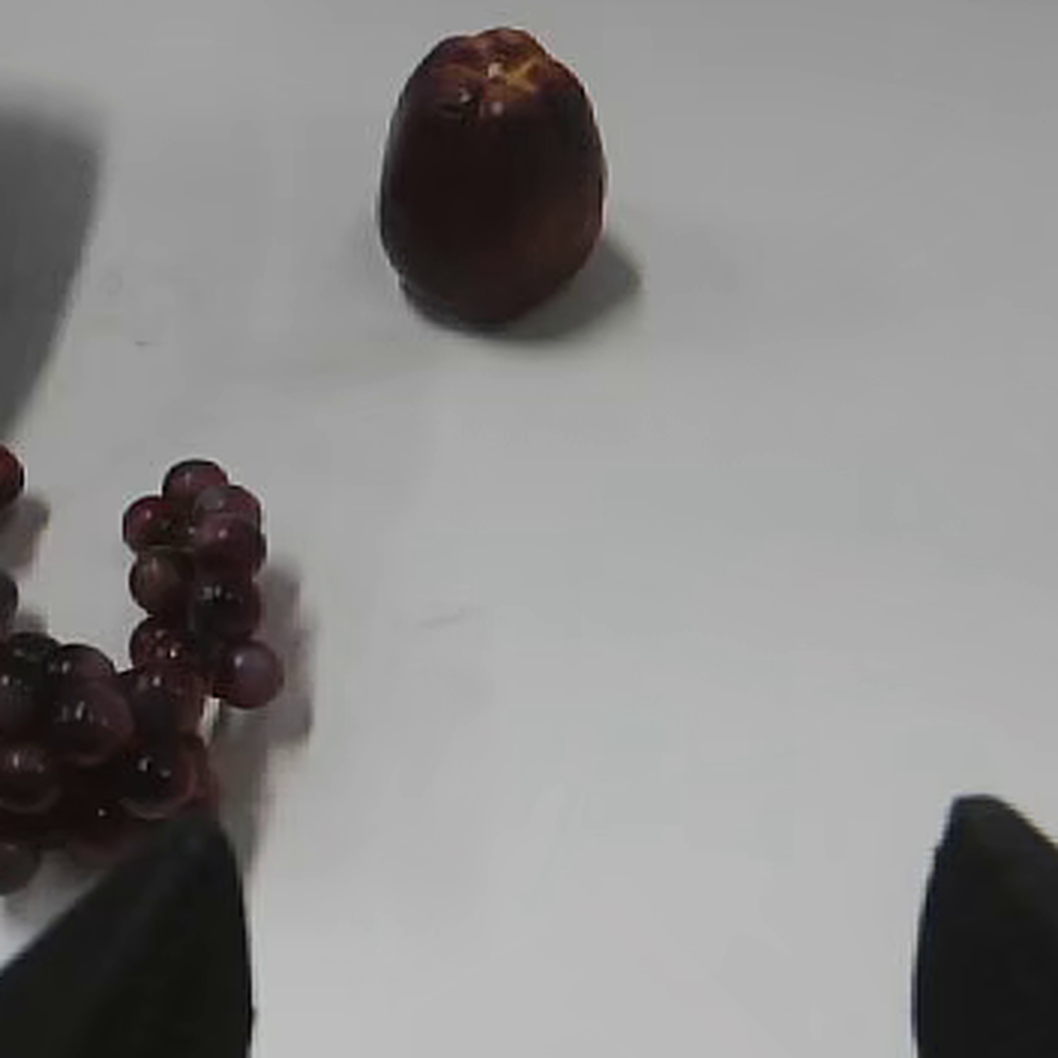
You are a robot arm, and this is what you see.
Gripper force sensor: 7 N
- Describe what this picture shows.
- A dark reddish-brown, rounded fruit-like object and a bunch of dark red grapes lie on a pale surface, with two black gripper fingers at the bottom edge.
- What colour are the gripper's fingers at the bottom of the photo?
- The gripper's fingers are black.
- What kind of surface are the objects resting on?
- They are resting on a plain, smooth, whitish-grey surface.
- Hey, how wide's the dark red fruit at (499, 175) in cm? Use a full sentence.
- A grasp on the dark red fruit at (499, 175) requires a jaw opening of about 6 cm.
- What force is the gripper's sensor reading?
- 7 N
